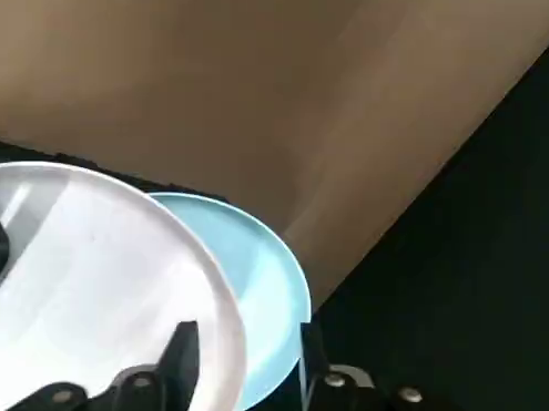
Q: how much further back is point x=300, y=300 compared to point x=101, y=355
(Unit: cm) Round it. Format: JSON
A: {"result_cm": 9}
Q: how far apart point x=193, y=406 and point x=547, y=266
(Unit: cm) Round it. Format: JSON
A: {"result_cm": 53}
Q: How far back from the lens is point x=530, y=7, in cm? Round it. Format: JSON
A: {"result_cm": 48}
